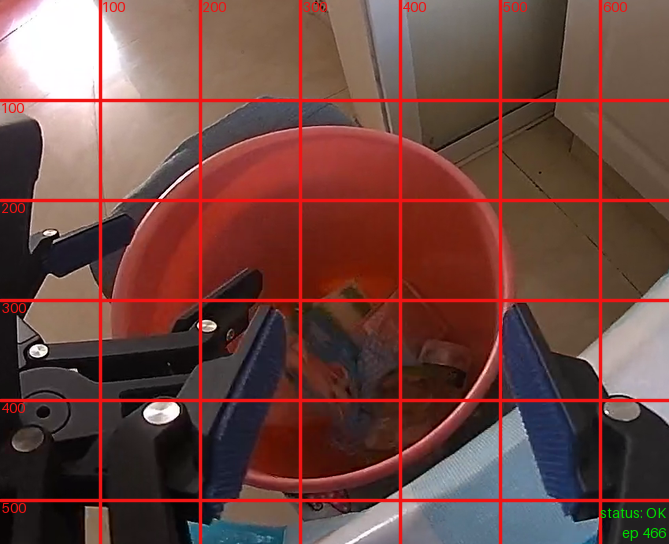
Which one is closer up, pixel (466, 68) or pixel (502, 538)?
Closer: pixel (502, 538)
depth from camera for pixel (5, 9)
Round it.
239 cm.
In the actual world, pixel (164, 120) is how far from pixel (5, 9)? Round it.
I get 255 cm.
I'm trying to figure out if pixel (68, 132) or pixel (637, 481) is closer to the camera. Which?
That's pixel (637, 481).
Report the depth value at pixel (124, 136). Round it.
About 121 cm.
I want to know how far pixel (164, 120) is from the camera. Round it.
Roughly 119 cm from the viewpoint.
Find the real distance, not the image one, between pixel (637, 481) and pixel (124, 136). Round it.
Estimated: 137 cm.
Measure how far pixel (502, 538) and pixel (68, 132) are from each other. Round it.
Straight line: 156 cm.
